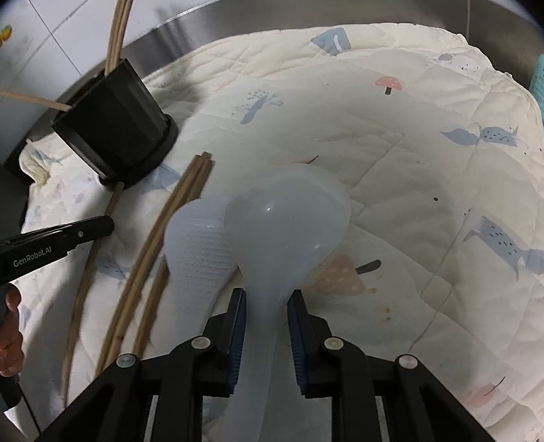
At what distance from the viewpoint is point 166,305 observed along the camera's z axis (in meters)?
0.15

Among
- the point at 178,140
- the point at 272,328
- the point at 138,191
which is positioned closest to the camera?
the point at 272,328

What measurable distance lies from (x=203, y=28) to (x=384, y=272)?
0.33 m

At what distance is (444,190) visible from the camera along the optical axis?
13.6 cm

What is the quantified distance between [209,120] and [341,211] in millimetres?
180

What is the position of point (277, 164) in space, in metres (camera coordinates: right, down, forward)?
(0.004, -0.043, 0.184)

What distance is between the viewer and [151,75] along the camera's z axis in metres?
0.28

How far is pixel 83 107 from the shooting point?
0.15 metres

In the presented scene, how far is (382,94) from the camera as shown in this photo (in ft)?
0.64

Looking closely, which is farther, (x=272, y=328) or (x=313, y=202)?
(x=313, y=202)

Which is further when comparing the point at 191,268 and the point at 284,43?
the point at 284,43

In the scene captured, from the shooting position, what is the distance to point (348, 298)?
12.2 centimetres

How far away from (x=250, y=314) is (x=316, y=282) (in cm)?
4.0

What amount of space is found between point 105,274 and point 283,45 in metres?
0.32

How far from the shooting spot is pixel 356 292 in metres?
0.12

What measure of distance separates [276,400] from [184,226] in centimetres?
12.7

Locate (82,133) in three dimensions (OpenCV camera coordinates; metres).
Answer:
(-0.168, -0.080, 0.162)

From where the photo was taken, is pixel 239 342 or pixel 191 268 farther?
pixel 191 268

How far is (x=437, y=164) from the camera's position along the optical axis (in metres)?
0.15

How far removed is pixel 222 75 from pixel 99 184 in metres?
0.21

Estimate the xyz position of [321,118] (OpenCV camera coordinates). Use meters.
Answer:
(0.043, -0.089, 0.198)

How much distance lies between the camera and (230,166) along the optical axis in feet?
0.65

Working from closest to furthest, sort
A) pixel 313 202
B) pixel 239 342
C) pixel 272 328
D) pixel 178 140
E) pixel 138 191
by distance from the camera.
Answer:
pixel 239 342 → pixel 272 328 → pixel 313 202 → pixel 138 191 → pixel 178 140
